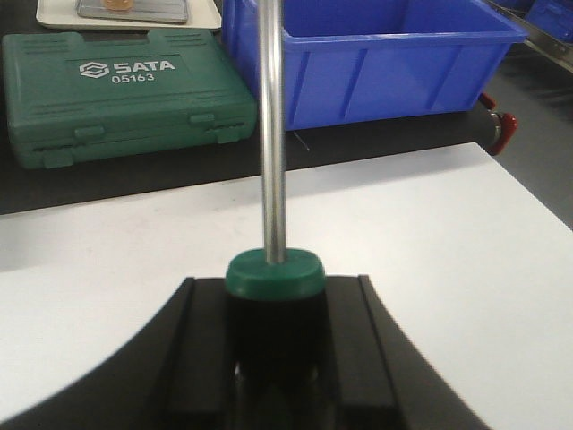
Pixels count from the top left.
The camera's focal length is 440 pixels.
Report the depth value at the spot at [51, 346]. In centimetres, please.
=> 48.0
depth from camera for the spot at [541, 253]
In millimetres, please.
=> 698
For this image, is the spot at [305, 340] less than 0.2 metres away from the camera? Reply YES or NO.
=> YES
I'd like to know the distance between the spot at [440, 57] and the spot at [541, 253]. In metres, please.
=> 0.359
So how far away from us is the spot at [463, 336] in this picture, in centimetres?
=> 56.8
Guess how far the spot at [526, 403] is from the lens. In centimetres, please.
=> 51.4
